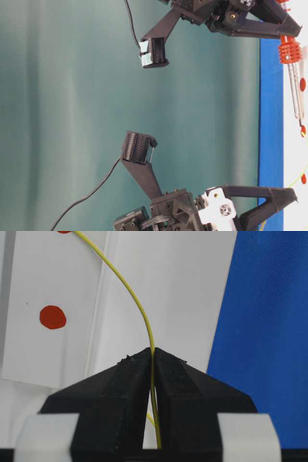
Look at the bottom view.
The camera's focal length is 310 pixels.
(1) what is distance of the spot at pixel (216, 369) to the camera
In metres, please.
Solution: ~0.24 m
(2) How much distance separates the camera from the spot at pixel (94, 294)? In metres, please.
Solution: ~0.20 m
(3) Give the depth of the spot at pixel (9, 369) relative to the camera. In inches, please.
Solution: ~8 in
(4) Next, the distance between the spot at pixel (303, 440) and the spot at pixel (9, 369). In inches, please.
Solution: ~9 in
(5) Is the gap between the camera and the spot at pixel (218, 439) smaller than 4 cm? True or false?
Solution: false
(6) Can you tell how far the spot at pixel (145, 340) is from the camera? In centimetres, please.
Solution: ~22 cm
